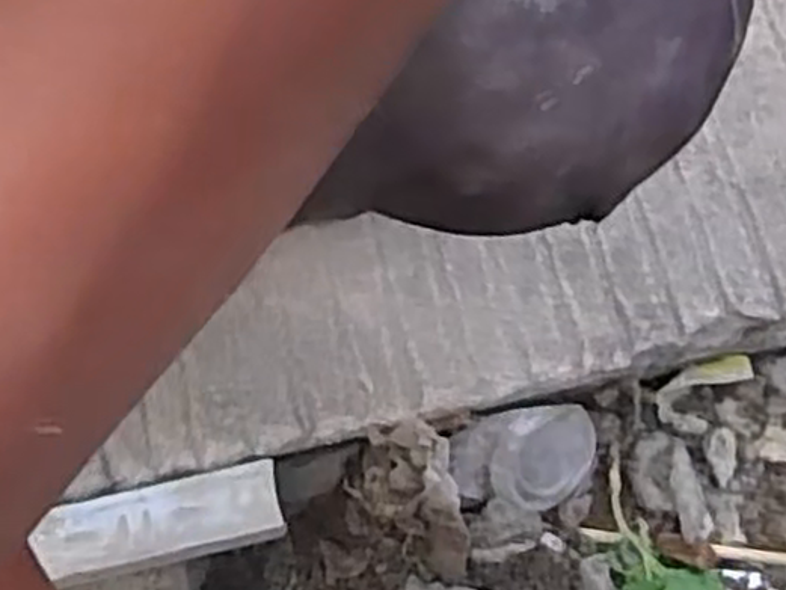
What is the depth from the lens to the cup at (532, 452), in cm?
51.7
